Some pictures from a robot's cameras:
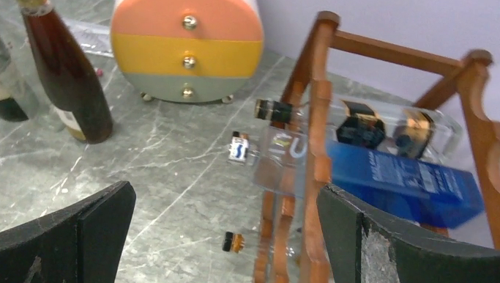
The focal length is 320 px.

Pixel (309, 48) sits 17.1in from the camera.
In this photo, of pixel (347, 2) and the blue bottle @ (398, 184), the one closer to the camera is the blue bottle @ (398, 184).
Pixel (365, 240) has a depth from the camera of 3.8in.
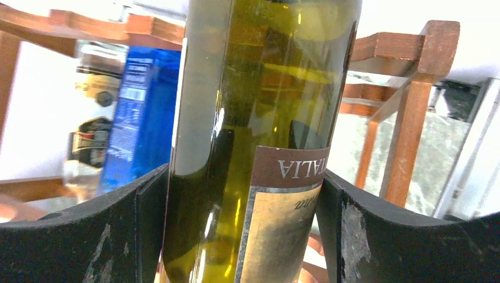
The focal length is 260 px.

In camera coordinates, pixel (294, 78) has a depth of 3.5in.
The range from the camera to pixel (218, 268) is 4.0in.
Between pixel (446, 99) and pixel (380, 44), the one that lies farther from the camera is pixel (446, 99).
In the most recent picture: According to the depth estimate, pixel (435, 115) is 14.7in from the camera.
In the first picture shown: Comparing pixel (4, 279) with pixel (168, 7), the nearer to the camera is pixel (4, 279).
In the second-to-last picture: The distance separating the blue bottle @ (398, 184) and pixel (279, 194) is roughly 5.5in.
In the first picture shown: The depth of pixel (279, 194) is 15.7in.
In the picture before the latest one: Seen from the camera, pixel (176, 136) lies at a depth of 22.8in.
